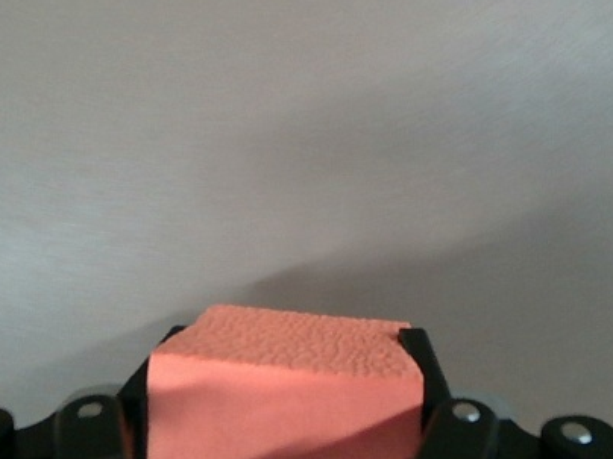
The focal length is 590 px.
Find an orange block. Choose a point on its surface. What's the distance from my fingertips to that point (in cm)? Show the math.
Where the fingertips would meet: at (297, 373), depth ≈ 16.4 cm
Orange block: at (279, 409), depth ≈ 11.8 cm
Ahead = object depth - fingertip depth = 11.8 - 16.4 = -4.6 cm
Right of the fingertips ≈ -0.1 cm
Down from the fingertips ≈ -1.0 cm
Total distance = √(ahead² + right² + down²) = √((-4.6)² + (-0.1)² + (-1.0)²) = 4.7 cm
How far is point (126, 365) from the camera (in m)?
0.200
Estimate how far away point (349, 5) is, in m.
0.217
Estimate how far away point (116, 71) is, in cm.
20.7
